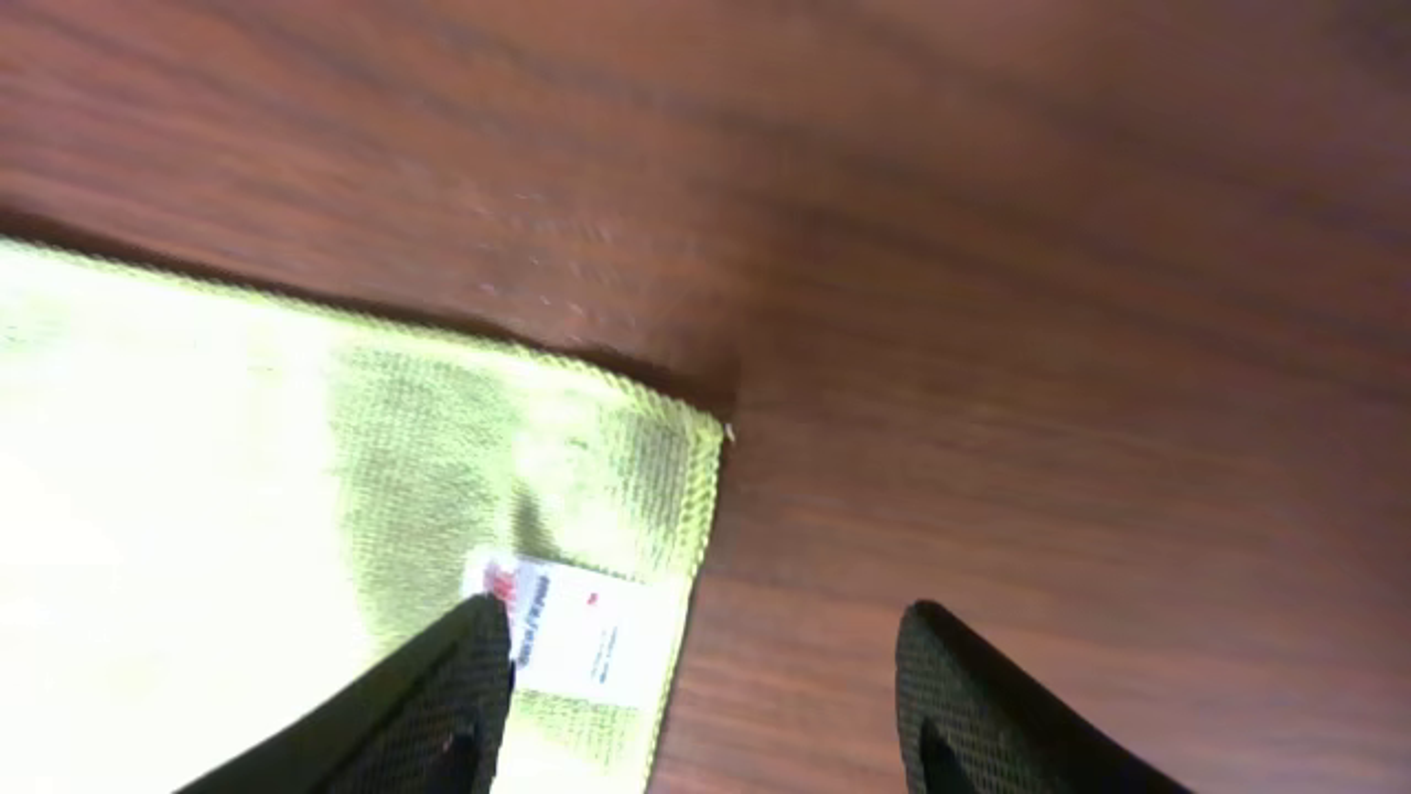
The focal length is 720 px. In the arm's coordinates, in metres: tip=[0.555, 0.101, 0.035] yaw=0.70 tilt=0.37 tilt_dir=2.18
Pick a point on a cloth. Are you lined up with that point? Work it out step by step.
Cloth: pixel (272, 451)
Where the gripper would land: (691, 562)
Error right in the picture ≈ -0.079 m
Error up in the picture ≈ 0.021 m
Picture right, in the arm's axes = (cos(yaw), sin(yaw)) = (cos(0.70), sin(0.70)) = (0.765, 0.644)
Picture up, in the arm's axes = (-sin(yaw), cos(yaw)) = (-0.644, 0.765)
Move = error right × picture right + error up × picture up = -0.079 × (0.765, 0.644) + 0.021 × (-0.644, 0.765) = (-0.074, -0.035) m
New position = tip + move = (0.555, 0.101) + (-0.074, -0.035) = (0.481, 0.066) m
Length of the move = √((-0.074)² + (-0.035)²) = 0.082 m
Lined up (within 0.02 m)? 0.082 ≥ 0.02, so no
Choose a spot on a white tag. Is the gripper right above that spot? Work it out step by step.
White tag: pixel (580, 642)
Where the gripper would land: (691, 562)
Error right in the picture ≈ -0.021 m
Error up in the picture ≈ -0.016 m
Picture right, in the arm's axes = (cos(yaw), sin(yaw)) = (cos(0.70), sin(0.70)) = (0.765, 0.644)
Picture up, in the arm's axes = (-sin(yaw), cos(yaw)) = (-0.644, 0.765)
Move = error right × picture right + error up × picture up = -0.021 × (0.765, 0.644) + (-0.016) × (-0.644, 0.765) = (-0.006, -0.026) m
New position = tip + move = (0.555, 0.101) + (-0.006, -0.026) = (0.549, 0.075) m
Length of the move = √((-0.006)² + (-0.026)²) = 0.027 m
Lined up (within 0.02 m)? 0.027 ≥ 0.02, so no
